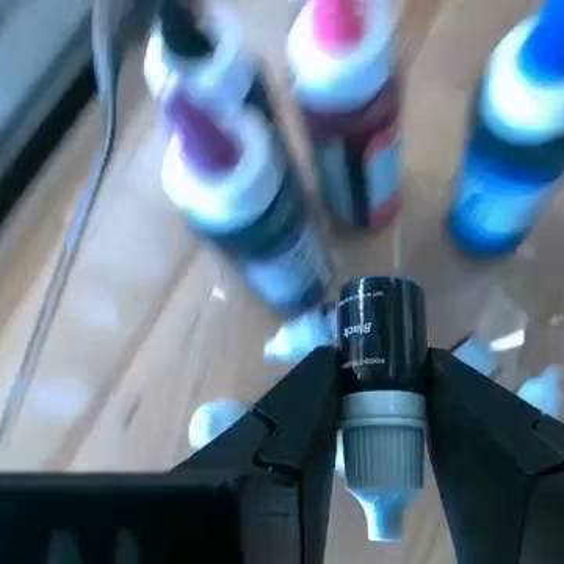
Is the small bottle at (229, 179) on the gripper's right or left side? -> Left
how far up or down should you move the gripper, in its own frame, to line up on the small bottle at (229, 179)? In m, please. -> Up by 0.037 m
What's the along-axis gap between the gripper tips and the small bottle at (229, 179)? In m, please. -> About 0.031 m
